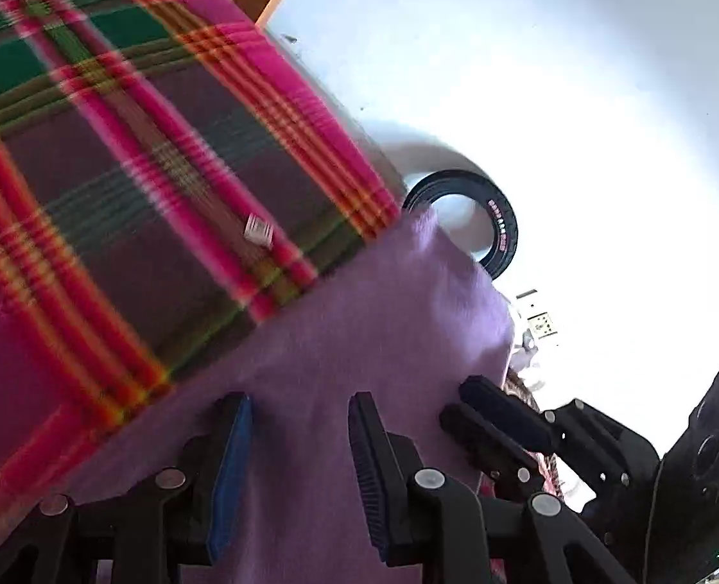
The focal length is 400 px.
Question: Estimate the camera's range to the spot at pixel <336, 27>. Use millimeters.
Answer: 1126mm

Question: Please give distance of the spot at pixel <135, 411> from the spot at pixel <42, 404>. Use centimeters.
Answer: 2.9cm

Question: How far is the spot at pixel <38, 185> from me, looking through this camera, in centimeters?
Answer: 9.8cm

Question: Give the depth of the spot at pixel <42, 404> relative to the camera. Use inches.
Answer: 3.2in

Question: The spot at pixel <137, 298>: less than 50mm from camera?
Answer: no

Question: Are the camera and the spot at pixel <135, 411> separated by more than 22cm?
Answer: no

